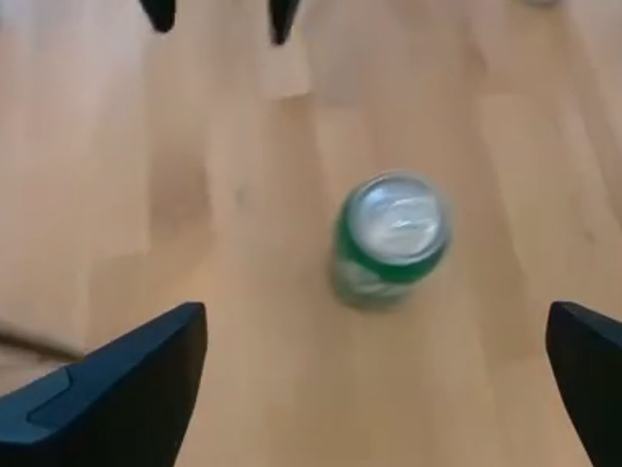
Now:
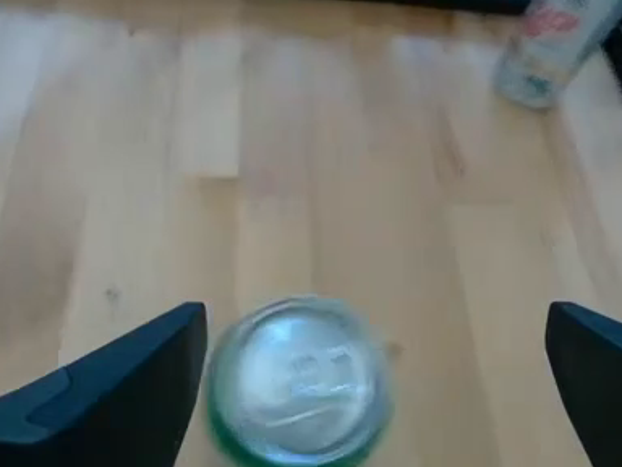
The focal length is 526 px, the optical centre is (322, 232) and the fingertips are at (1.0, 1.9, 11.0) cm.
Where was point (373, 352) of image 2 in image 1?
[439, 201]
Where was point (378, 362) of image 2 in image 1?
[443, 206]
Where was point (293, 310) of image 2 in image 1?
[387, 180]
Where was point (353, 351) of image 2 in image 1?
[428, 200]
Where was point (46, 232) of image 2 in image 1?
[182, 154]
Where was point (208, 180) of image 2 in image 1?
[287, 99]
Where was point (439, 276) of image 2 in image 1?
[473, 152]
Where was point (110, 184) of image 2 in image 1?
[218, 112]
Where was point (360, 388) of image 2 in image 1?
[434, 220]
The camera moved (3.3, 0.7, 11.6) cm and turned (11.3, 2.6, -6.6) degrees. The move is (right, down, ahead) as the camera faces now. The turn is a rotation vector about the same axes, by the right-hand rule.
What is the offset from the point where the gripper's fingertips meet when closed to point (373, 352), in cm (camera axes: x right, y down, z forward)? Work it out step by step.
Match in image 1: (439, 201)
Lens distortion: small
Corrected for the turn = (439, 201) rotated by (-11.3, -2.6, 6.6) degrees = (412, 317)
Parallax in x = 412 - 373 = 39 px
Pixels from centre = 412 - 322 = 90 px
Depth = (focal length · move right - pixels from centre · move ahead) / parallax = (526 · 3.3 - 90 · 11.6) / 39 = (1735.8 - 1044) / 39 = 691.8 / 39 = 17.7 cm
Right of the camera = (x - centre x) · depth / focal length = (373 - 322) · 17.7 / 526 = 1.7 cm
Down from the camera = (y - centre y) · depth / focal length = (352 - 232) · 17.7 / 526 = 4.0 cm
Offset = (right, down, depth) - fingertips = (1.7, 4.0, 17.7) - (1.0, 1.9, 11.0) = (0.7, 2.1, 6.7) cm
Is that point where the fingertips would close? no
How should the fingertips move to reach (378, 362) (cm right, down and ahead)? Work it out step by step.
Match in image 1: (443, 206)
Lens distortion: small
Corrected for the turn = (443, 206) rotated by (-11.3, -2.6, 6.6) degrees = (416, 323)
Parallax in y = 323 - 362 = -39 px
Pixels from centre = 323 - 232 = 91 px
Depth = (focal length · move down - pixels from centre · move ahead) / parallax = (526 · 0.7 - 91 · 11.6) / (-39) = (368.2 - 1055.6) / (-39) = -687.4 / (-39) = 17.6 cm
Right of the camera = (x - centre x) · depth / focal length = (378 - 322) · 17.6 / 526 = 1.9 cm
Down from the camera = (y - centre y) · depth / focal length = (362 - 232) · 17.6 / 526 = 4.3 cm
Offset = (right, down, depth) - fingertips = (1.9, 4.3, 17.6) - (1.0, 1.9, 11.0) = (0.9, 2.4, 6.6) cm
Is that point where the fingertips would close? no
